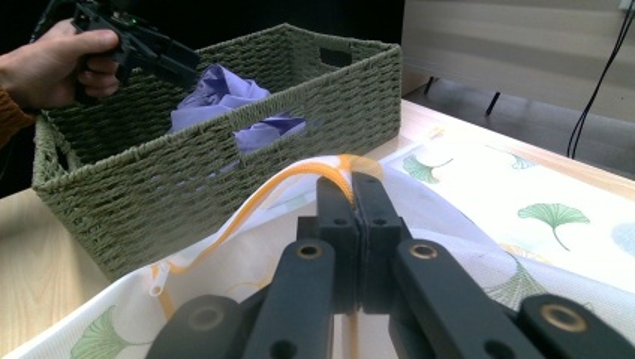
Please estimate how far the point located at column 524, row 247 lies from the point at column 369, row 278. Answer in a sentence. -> It's about 267 millimetres.
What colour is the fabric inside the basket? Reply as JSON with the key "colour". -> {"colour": "purple"}
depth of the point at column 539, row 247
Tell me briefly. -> Somewhere near 281 millimetres.
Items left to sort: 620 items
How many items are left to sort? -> 620 items
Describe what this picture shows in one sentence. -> A dark gripper pinches the orange-trimmed edge of a white mesh item with a leaf print, while a hand holds another black device over a green woven basket with purple fabric inside.
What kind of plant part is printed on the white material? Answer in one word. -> Leaves
